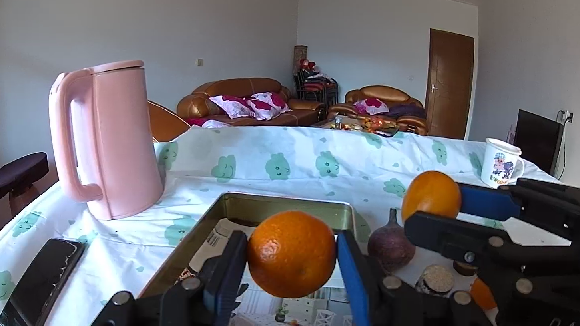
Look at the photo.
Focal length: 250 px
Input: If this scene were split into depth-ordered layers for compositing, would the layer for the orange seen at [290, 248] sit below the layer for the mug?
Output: No
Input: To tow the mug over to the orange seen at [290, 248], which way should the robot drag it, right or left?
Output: Left
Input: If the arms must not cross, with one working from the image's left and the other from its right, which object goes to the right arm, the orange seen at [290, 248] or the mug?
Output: The mug
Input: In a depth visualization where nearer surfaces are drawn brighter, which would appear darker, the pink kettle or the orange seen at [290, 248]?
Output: The pink kettle
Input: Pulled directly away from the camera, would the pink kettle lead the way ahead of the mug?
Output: No
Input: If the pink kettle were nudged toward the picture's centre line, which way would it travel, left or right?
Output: Right
